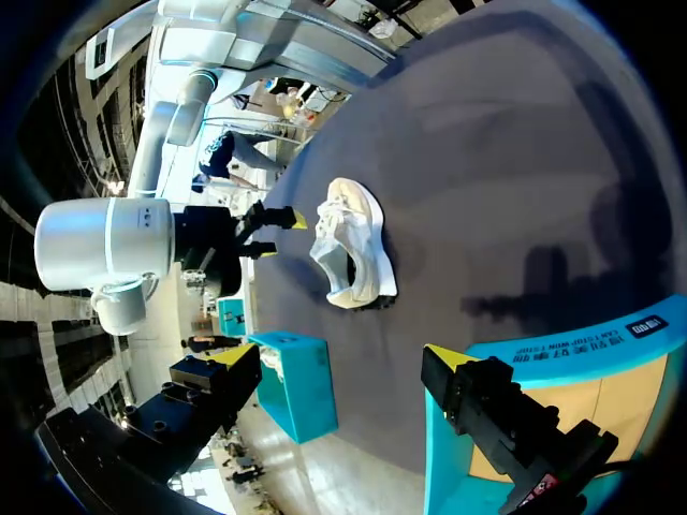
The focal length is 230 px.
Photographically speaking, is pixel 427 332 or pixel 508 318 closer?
pixel 508 318

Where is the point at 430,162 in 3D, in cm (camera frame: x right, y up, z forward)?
(15.6, 17.6, 34.8)

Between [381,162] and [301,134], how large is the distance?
8.273ft

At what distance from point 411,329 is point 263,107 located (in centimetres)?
344.3

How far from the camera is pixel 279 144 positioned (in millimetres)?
3062

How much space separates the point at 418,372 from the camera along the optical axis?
14.29 inches

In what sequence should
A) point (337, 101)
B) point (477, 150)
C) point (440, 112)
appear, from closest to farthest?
point (477, 150), point (440, 112), point (337, 101)

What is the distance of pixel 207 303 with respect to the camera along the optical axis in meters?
4.10

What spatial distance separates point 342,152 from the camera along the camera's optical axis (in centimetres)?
54.9

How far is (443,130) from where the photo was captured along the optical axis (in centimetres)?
32.0

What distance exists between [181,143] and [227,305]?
1334mm

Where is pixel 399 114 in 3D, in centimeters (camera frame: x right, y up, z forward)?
(12.3, 31.4, 39.4)

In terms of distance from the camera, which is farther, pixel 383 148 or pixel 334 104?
pixel 334 104

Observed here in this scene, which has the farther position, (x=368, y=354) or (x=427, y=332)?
(x=368, y=354)

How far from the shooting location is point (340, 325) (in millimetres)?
548

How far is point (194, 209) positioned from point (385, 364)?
432 millimetres

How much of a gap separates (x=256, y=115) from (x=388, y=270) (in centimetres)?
371.9

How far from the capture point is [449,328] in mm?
323

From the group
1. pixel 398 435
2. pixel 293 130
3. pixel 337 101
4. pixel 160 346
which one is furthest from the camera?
pixel 160 346

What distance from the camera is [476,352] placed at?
25.0 cm

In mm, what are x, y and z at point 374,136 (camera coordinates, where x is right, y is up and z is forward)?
(74, 288, 458)

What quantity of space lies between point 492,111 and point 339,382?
0.69 meters

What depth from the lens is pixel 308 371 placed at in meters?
0.55
